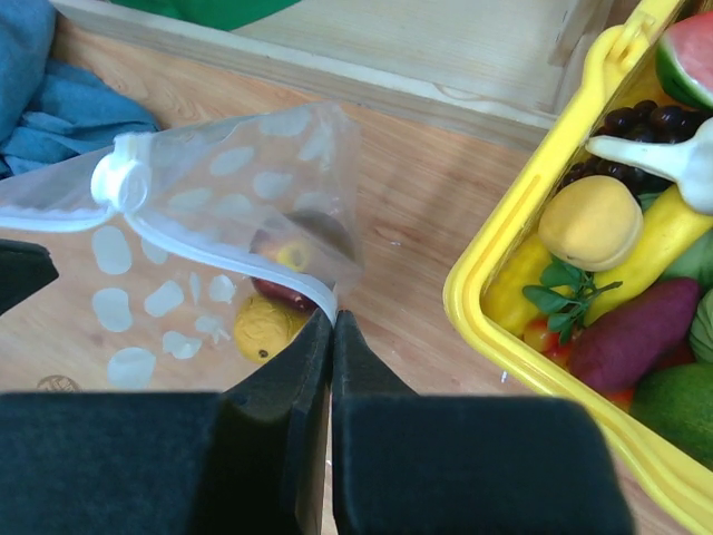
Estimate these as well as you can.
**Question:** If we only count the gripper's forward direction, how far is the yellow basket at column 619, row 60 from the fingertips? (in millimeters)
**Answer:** 107 mm forward.

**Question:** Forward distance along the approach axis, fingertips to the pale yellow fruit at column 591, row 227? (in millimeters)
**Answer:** That'd be 114 mm.

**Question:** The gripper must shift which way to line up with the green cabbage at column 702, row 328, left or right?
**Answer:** right

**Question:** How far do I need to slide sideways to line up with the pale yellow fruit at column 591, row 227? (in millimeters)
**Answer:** 158 mm to the right, approximately.

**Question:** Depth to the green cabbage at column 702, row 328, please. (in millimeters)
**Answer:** I'd say 284 mm.

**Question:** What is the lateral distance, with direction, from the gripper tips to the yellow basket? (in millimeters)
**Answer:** Looks like 123 mm to the right.

